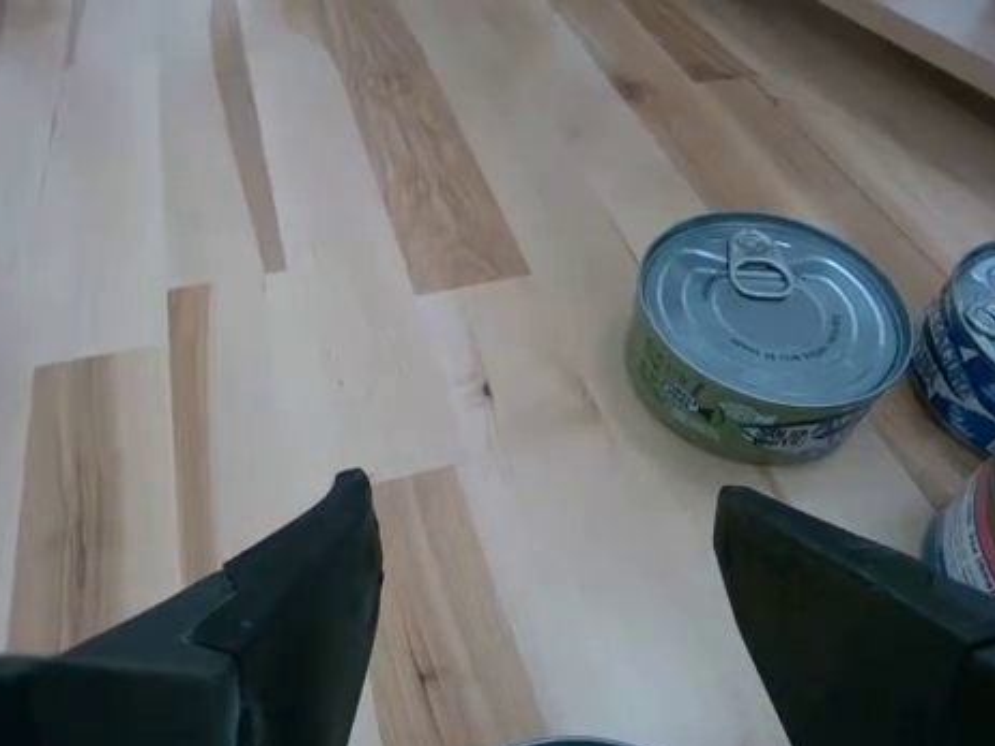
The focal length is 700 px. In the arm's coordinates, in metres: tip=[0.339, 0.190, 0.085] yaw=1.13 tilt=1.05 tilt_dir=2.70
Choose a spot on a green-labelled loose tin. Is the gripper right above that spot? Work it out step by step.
Green-labelled loose tin: at (770, 334)
Spot straight below the gripper: (532, 682)
Error right in the image ≈ 0.075 m
Error up in the image ≈ 0.095 m
Image right, in the arm's axes = (cos(yaw), sin(yaw)) = (cos(1.13), sin(1.13)) = (0.427, 0.904)
Image up, in the arm's axes = (-sin(yaw), cos(yaw)) = (-0.904, 0.427)
Move = error right × image right + error up × image up = 0.075 × (0.427, 0.904) + 0.095 × (-0.904, 0.427) = (-0.054, 0.108) m
New position = tip + move = (0.339, 0.190) + (-0.054, 0.108) = (0.285, 0.298) m
Distance to move = √((-0.054)² + 0.108²) = 0.121 m
Lined up (within 0.02 m)? 0.121 ≥ 0.02, so no
